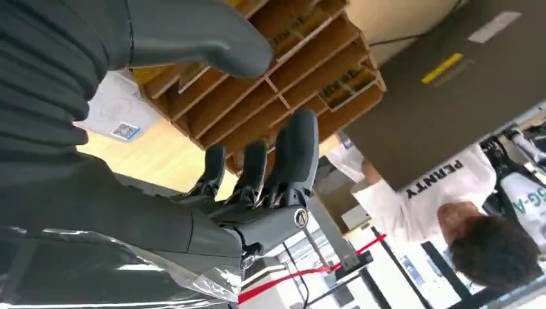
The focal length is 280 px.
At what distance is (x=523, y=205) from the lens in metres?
1.551

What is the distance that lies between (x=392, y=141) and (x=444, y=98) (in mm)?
96

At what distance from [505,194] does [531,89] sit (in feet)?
5.604

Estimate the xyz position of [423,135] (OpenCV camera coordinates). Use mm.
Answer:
(204, -28, 378)

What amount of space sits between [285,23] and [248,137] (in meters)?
0.123

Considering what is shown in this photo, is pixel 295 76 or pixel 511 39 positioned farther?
pixel 511 39

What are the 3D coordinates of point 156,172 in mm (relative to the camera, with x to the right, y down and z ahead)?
(-194, 27, 460)

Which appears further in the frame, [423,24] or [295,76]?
[423,24]

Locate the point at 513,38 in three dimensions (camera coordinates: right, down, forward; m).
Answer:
(0.333, -0.163, 0.383)

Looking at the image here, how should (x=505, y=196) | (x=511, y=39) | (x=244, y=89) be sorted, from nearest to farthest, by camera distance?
(x=244, y=89) < (x=511, y=39) < (x=505, y=196)

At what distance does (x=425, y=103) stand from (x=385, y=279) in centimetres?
497.4

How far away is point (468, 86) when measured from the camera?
381 mm

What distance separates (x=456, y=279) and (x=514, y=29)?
497.2 cm

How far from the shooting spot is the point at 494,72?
0.370 meters

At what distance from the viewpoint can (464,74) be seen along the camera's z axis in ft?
1.305

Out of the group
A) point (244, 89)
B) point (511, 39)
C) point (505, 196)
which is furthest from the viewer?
point (505, 196)

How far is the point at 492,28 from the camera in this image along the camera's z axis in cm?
41.6

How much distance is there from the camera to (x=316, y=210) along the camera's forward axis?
3467 mm

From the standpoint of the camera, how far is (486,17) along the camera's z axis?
437 millimetres

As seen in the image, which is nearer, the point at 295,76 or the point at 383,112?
the point at 295,76

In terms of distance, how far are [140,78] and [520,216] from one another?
6.713ft

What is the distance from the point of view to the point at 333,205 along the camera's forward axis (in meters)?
2.765

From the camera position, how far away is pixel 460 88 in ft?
1.270
